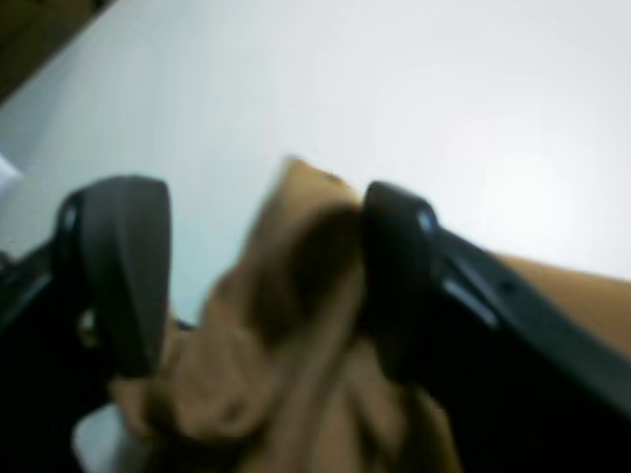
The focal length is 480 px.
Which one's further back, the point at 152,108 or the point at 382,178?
point at 152,108

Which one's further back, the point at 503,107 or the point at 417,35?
point at 417,35

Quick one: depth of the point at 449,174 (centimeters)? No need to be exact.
26

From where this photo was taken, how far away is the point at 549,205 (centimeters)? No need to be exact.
23

